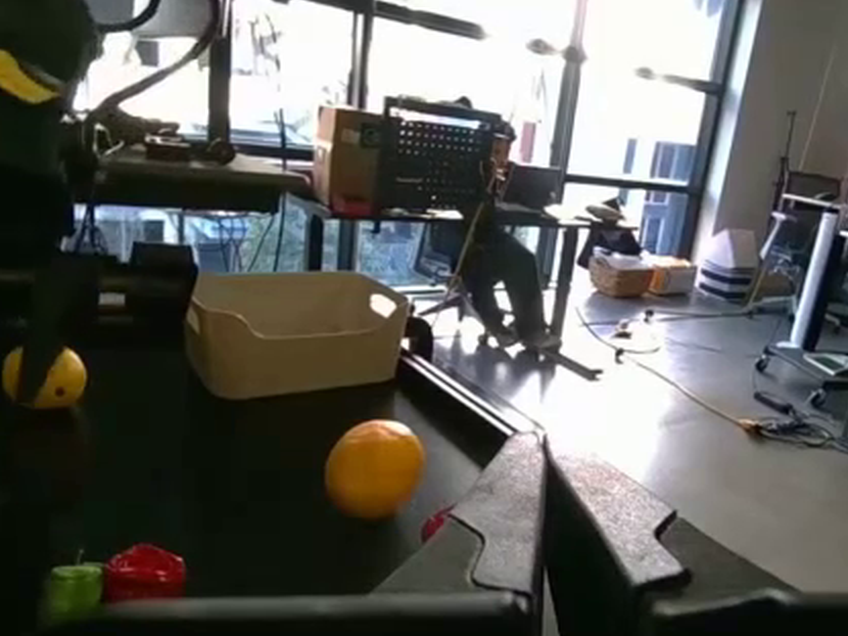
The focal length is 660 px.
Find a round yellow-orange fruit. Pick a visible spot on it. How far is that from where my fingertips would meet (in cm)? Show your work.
Where the fingertips would meet: pixel (554, 458), depth ~ 10.9 cm
Round yellow-orange fruit: pixel (379, 455), depth ~ 40.2 cm
Forward = object depth - fingertip depth = 40.2 - 10.9 = 29.3 cm
Right of the fingertips ~ -7.8 cm
Down from the fingertips ~ 4.8 cm
Straight-line distance = sqrt(forward**2 + right**2 + down**2) = sqrt(29.3**2 + (-7.8)**2 + 4.8**2) = 30.7 cm
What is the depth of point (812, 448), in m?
2.74
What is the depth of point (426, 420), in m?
0.58
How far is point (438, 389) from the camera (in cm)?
61.3
